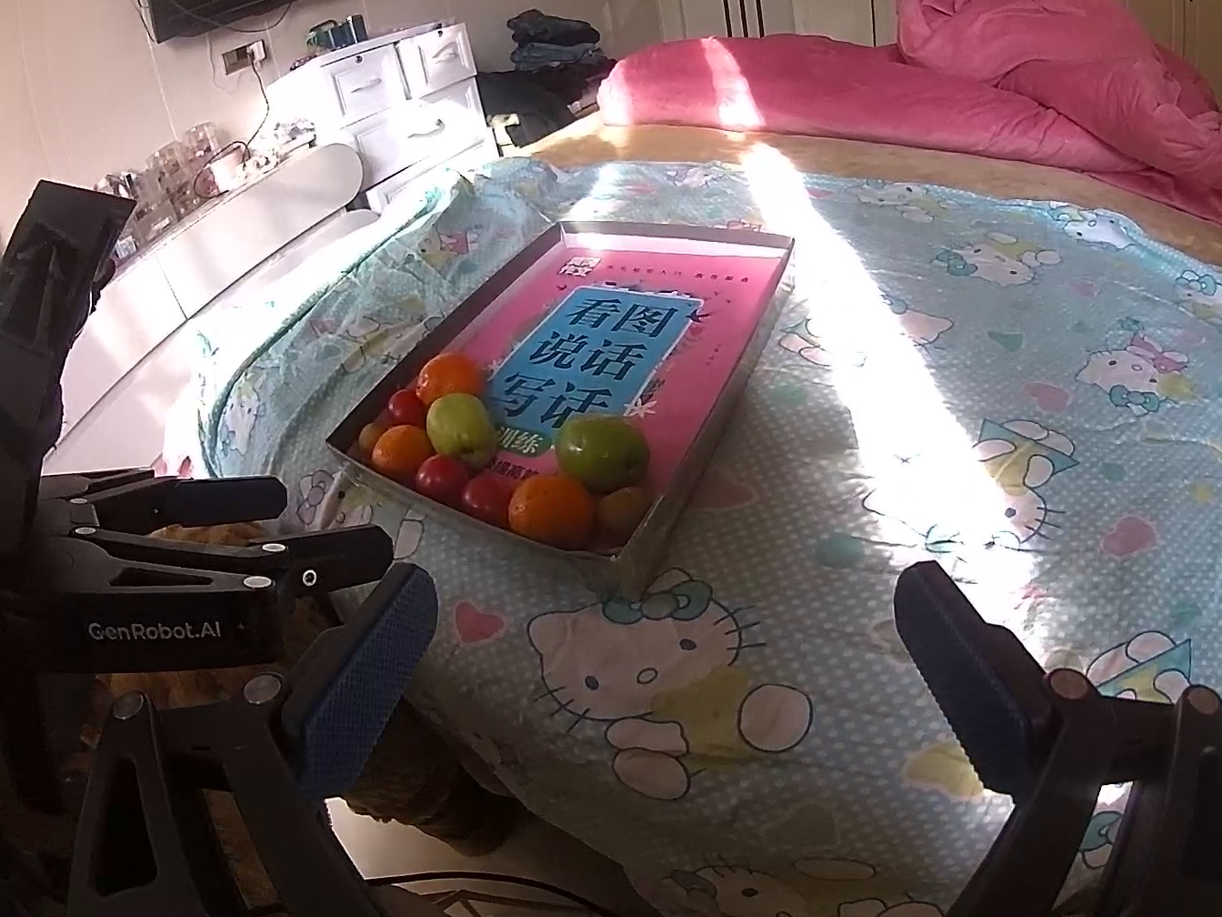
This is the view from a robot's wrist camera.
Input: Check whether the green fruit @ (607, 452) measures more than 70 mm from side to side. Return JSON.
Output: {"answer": false}
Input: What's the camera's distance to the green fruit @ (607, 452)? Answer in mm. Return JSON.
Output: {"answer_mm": 264}
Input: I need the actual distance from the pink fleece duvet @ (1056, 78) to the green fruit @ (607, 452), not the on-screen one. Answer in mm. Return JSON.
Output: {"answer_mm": 868}
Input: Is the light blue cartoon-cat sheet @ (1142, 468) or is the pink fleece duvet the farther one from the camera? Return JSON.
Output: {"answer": "pink fleece duvet"}
